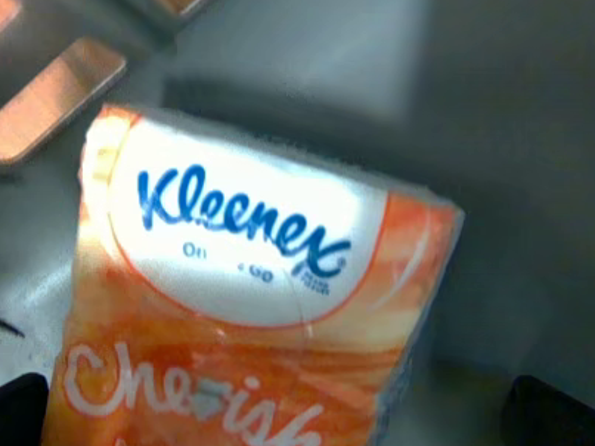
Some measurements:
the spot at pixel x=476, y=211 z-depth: 9.3 centimeters.
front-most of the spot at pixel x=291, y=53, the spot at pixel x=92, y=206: The spot at pixel x=92, y=206.
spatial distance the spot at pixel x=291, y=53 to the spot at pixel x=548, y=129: 4.9 centimeters.
